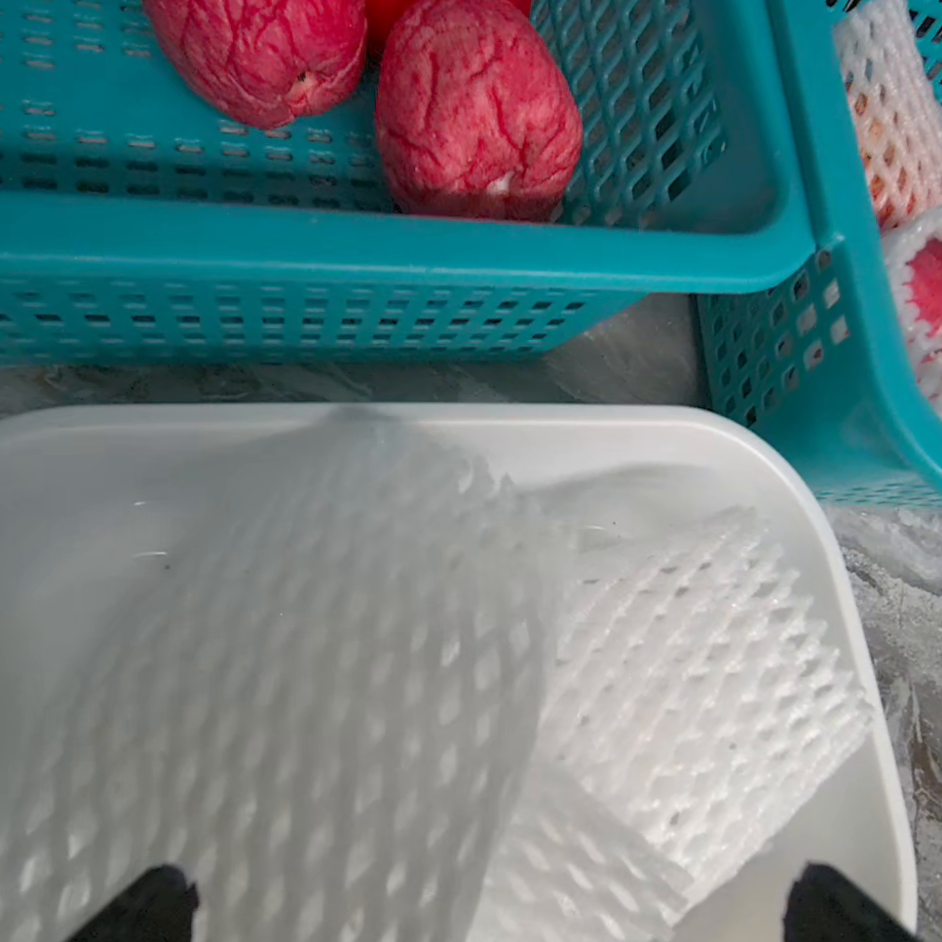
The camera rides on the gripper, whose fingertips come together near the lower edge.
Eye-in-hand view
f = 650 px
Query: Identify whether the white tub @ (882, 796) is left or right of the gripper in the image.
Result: I'd say right.
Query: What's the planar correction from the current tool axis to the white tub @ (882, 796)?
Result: It's 10.4 cm right and 4.9 cm down in the gripper's frame.
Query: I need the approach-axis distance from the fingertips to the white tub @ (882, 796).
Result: 6.5 cm or so.
